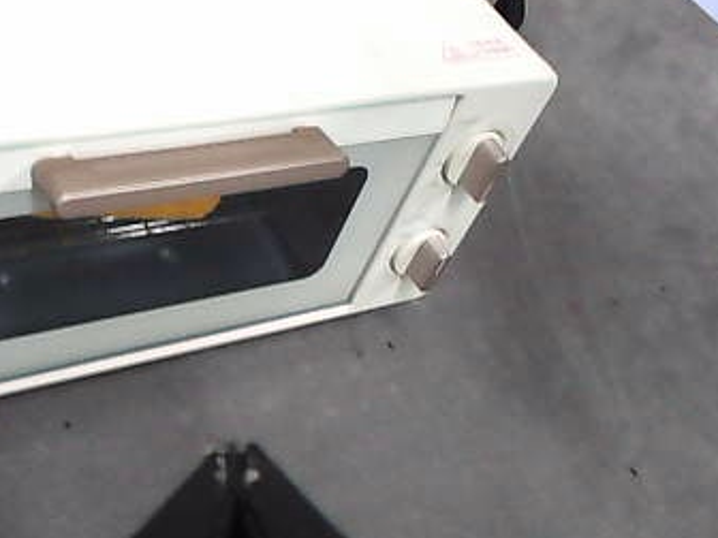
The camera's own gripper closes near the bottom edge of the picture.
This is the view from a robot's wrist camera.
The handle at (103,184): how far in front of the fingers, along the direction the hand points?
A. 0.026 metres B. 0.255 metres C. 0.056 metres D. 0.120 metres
B
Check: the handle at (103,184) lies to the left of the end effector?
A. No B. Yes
B
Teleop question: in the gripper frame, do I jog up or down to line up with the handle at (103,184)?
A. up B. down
B
